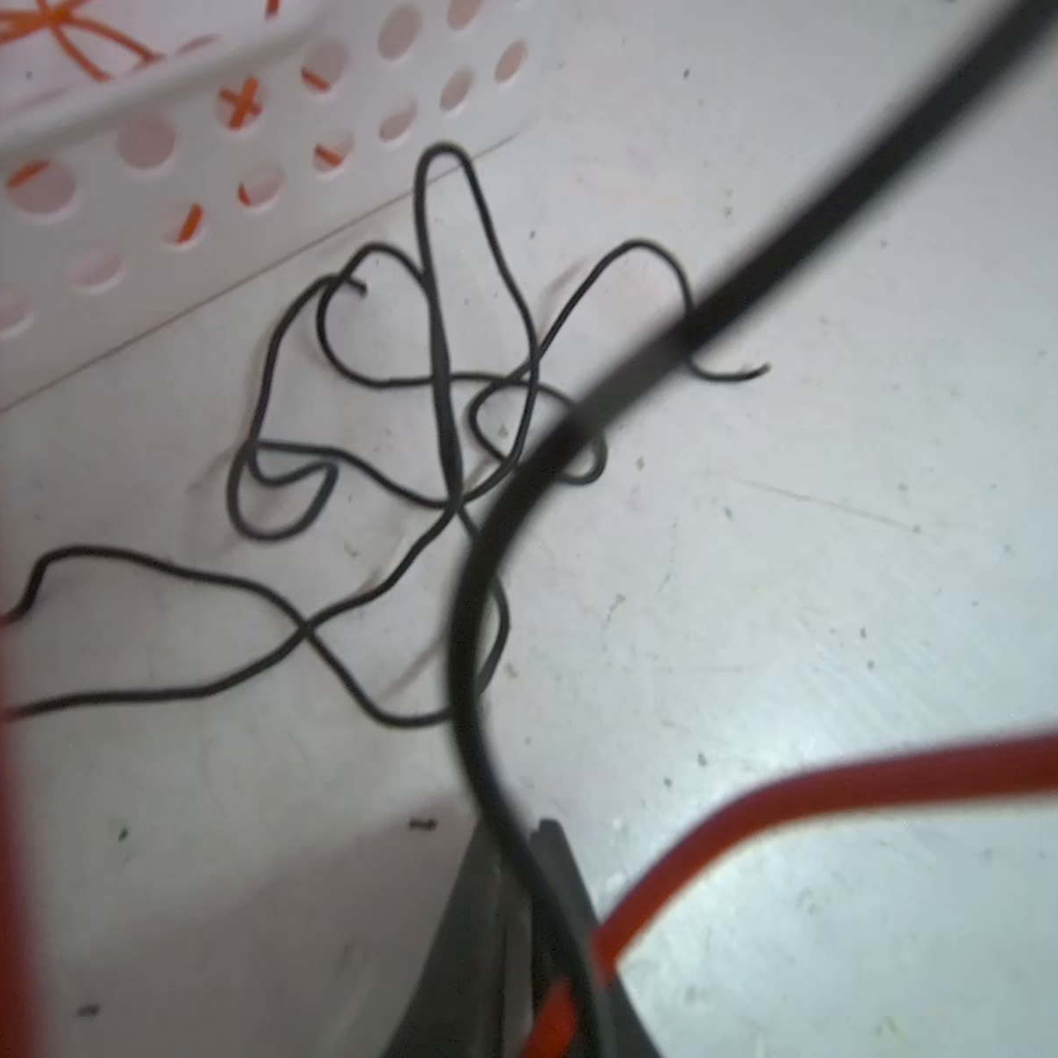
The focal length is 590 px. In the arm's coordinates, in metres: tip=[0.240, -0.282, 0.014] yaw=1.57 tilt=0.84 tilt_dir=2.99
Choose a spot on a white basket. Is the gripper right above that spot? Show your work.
White basket: at (381, 75)
Where the gripper would land: (508, 855)
Gap right in the picture ≈ -0.028 m
Gap up in the picture ≈ 0.115 m
Picture right, in the arm's axes = (cos(yaw), sin(yaw)) = (cos(1.57), sin(1.57)) = (0.001, 1.000)
Picture up, in the arm's axes = (-sin(yaw), cos(yaw)) = (-1.000, 0.001)
Move = gap right × picture right + gap up × picture up = -0.028 × (0.001, 1.000) + 0.115 × (-1.000, 0.001) = (-0.115, -0.028) m
Target = tip + move = (0.240, -0.282) + (-0.115, -0.028) = (0.125, -0.310) m
Length of the move = √((-0.115)² + (-0.028)²) = 0.118 m
Lined up (within 0.02 m)? 0.118 ≥ 0.02, so no
